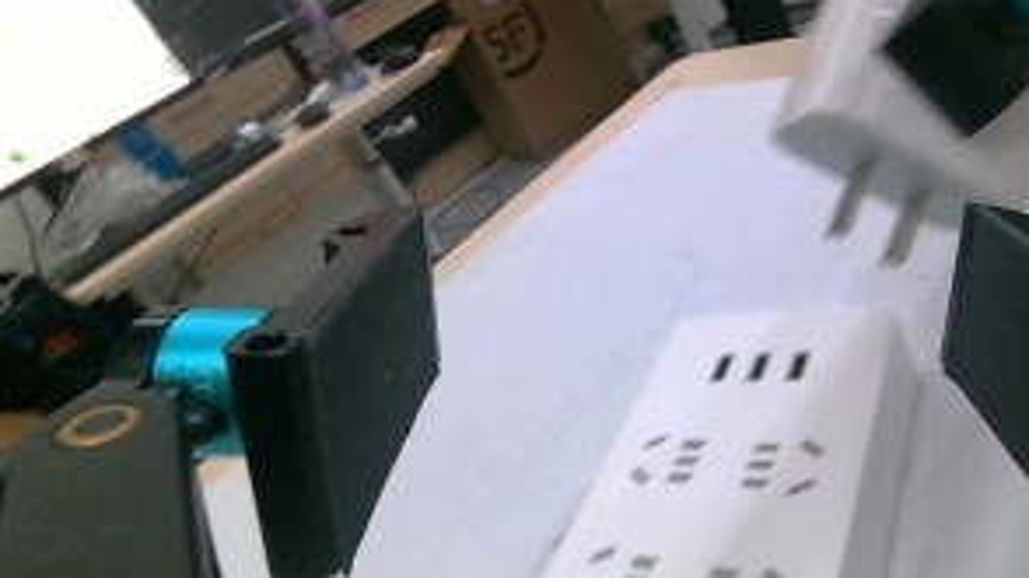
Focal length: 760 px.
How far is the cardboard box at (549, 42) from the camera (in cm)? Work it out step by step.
Real size ≈ 57.8 cm
Opposite edges: (466, 84), (604, 15)
Apparent size = √((604 − 466)² + (84 − 15)²) = 154 px
Distance = focal length × real size / apparent size = 760 × 57.8 / 154 = 285.2 cm
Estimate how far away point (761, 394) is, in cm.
24.8
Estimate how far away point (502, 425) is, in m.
0.347
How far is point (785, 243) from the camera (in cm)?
36.8
